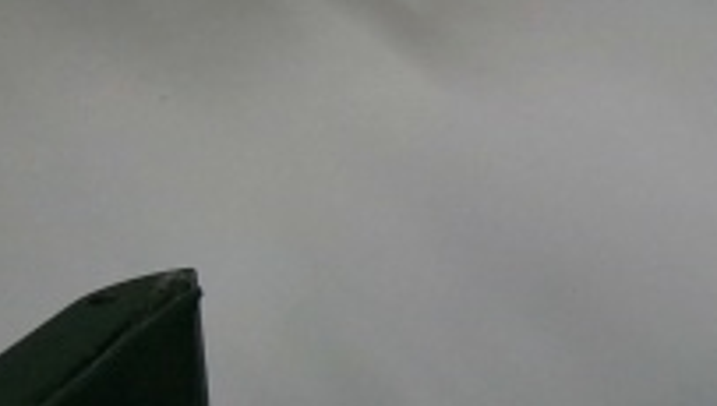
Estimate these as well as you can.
Q1. From the camera, how far is pixel 44,294 in metres? Roughly is fine.
A1. roughly 0.17 m

Q2. From the camera, how far is pixel 93,142 in metres? Roughly is fine.
A2. roughly 0.20 m

Q3. From the camera, how far is pixel 475,132 in metres? Roughly is fine.
A3. roughly 0.18 m

Q4. From the camera, how far is pixel 33,107 in metres? Roughly is fine.
A4. roughly 0.22 m

Q5. From the camera, how far is pixel 65,79 in metres? Roughly is fine.
A5. roughly 0.22 m

Q6. From the camera, how far is pixel 30,79 in metres? Roughly is fine.
A6. roughly 0.22 m

Q7. What's the z-distance of pixel 464,132 from the camera in metres? Roughly is fine.
A7. roughly 0.18 m

Q8. I'd like to know the distance between pixel 93,142 and pixel 30,79. I need it in metres. Roughly is fine.
A8. roughly 0.04 m

